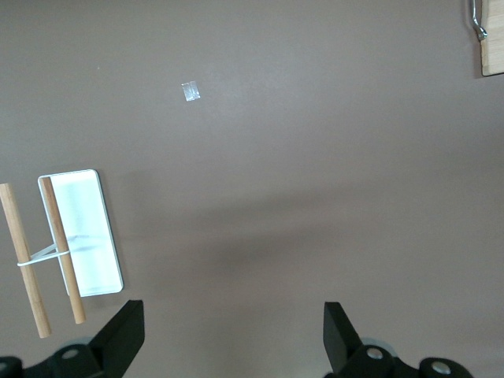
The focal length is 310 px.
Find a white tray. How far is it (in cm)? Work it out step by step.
Position in the image: (77, 189)
Endpoints: (68, 173), (97, 295)
Size in pixels = sqrt((97 - 68)^2 + (295 - 173)^2) = 125 px
Real size: about 23.9 cm
Depth = focal length * real size / size in pixels = 310 * 23.9 / 125 = 59.3 cm
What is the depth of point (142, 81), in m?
0.52
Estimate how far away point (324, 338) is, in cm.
15.0
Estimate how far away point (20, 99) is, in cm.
52.7
